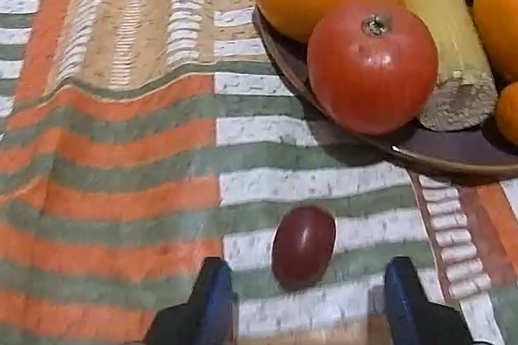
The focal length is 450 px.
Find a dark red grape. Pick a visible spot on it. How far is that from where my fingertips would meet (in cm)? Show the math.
Where the fingertips would meet: pixel (309, 272), depth ~ 13.1 cm
Dark red grape: pixel (304, 245), depth ~ 13.8 cm
Ahead = object depth - fingertip depth = 13.8 - 13.1 = 0.7 cm
Right of the fingertips ~ -0.2 cm
Down from the fingertips ~ -0.7 cm
Distance = sqrt(ahead**2 + right**2 + down**2) = sqrt(0.7**2 + (-0.2)**2 + (-0.7)**2) = 1.0 cm
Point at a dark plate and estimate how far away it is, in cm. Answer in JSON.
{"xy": [462, 160], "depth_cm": 17.4}
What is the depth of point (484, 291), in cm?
14.9
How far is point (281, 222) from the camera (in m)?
0.14
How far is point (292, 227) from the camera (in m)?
0.14
